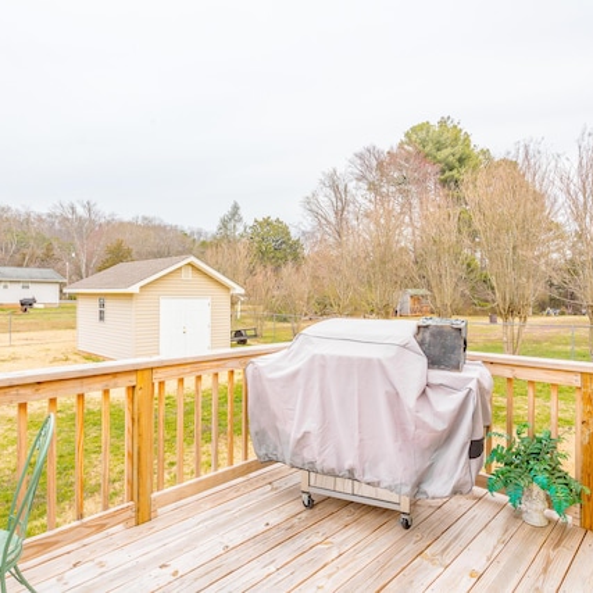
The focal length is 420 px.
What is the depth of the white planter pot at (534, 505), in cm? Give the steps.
Edges: (533, 483), (535, 527)
Actual size ~ 24.1 cm
Apparent size = sqrt((535 - 533)**2 + (527 - 483)**2) = 44 px
Distance from the camera = focal length * actual size / apparent size = 420 * 24.1 / 44 = 230.0 cm
